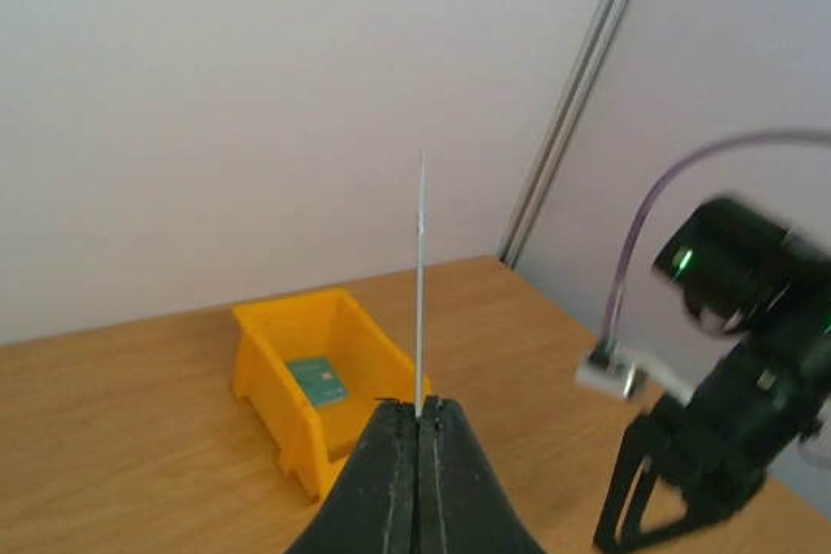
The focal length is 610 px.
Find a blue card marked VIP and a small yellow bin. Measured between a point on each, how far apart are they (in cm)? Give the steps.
Blue card marked VIP: pixel (316, 375), depth ≈ 58.9 cm
Small yellow bin: pixel (319, 324), depth ≈ 59.7 cm
Offset in the image plane ≈ 4.9 cm
Depth offset = 59.7 - 58.9 = 0.8 cm
Straight-line distance = √(offset in the image plane² + depth offset²) = √(4.9² + 0.8²) = 5.0 cm
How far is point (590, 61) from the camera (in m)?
0.819
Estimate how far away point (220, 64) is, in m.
0.518
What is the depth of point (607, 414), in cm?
67.8
